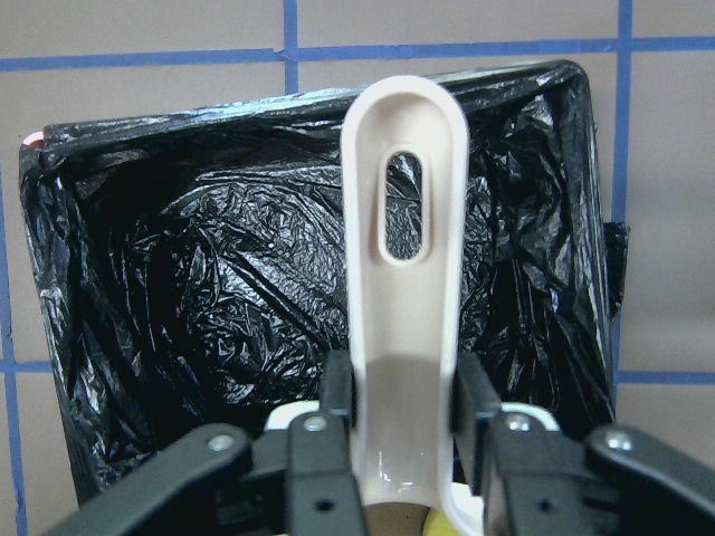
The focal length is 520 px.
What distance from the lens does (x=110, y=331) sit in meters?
0.343

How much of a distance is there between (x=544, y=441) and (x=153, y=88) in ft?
1.252

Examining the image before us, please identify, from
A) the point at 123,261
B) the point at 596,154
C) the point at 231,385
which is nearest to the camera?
the point at 596,154

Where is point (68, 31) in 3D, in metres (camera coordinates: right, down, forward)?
(-0.222, -0.177, 0.388)

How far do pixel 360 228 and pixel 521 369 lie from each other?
25.0cm

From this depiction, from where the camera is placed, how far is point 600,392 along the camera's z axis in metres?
0.316

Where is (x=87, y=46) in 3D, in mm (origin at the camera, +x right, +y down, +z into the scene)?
(-207, -166, 387)

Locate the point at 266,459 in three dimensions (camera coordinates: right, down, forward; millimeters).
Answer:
(-19, 39, 104)

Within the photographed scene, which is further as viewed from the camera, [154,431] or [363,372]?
[154,431]

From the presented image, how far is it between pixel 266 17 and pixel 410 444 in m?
0.332

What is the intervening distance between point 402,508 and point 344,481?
92 mm

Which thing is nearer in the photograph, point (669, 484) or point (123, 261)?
point (669, 484)

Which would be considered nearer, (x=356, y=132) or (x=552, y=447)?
(x=552, y=447)

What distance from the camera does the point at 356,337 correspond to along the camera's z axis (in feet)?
0.466

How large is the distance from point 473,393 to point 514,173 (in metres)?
0.225

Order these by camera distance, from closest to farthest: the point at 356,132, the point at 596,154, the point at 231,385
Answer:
the point at 356,132, the point at 596,154, the point at 231,385

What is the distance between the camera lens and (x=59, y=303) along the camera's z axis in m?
0.314

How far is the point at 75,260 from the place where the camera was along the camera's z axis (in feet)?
1.048

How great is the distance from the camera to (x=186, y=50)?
0.382 metres

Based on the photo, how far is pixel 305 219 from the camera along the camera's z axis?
36.6 centimetres

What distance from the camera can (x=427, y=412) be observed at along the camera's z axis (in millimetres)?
156

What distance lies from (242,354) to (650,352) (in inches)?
11.65

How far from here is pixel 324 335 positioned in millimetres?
374
